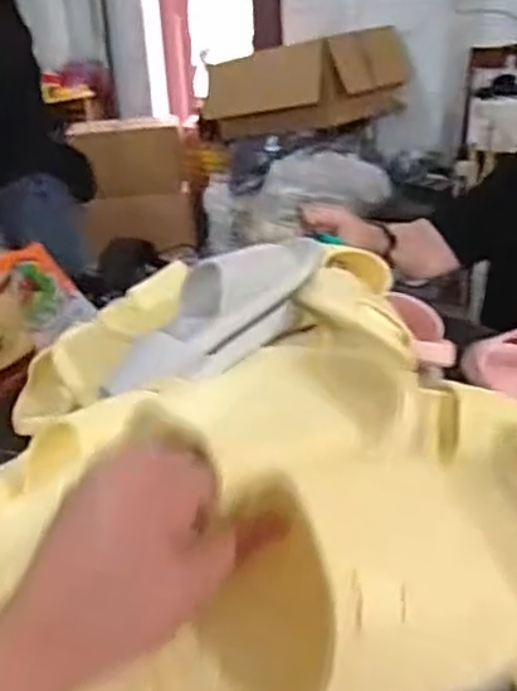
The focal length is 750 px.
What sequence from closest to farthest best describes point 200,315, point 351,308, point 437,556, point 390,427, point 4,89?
point 437,556
point 390,427
point 351,308
point 200,315
point 4,89

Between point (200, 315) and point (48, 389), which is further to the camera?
point (48, 389)

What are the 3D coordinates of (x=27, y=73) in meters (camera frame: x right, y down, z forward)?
(-0.635, -0.744, 2.062)

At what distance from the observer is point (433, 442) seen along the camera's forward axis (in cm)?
74.1

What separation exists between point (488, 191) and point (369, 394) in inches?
37.06

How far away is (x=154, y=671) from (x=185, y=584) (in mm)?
42

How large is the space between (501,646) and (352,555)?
0.259ft

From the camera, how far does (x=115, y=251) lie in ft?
4.333

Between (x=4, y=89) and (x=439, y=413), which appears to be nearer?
(x=439, y=413)

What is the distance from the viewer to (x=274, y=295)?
795 mm

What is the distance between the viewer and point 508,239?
119.8cm

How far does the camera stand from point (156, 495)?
0.323 meters

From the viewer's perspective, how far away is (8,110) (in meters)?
2.052

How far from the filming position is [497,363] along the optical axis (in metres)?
0.976

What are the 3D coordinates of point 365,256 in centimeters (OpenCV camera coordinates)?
(12.1, -10.1, 86.2)

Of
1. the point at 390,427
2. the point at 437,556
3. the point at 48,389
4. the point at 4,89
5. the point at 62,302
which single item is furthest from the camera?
the point at 4,89

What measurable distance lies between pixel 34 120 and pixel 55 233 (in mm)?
374

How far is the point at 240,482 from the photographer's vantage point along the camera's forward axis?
0.339 meters

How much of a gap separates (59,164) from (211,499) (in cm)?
200.9

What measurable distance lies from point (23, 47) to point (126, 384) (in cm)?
161.0

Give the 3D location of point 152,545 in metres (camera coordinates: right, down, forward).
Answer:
(-0.045, 0.086, 0.318)

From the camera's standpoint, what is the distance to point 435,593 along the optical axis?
0.300 meters
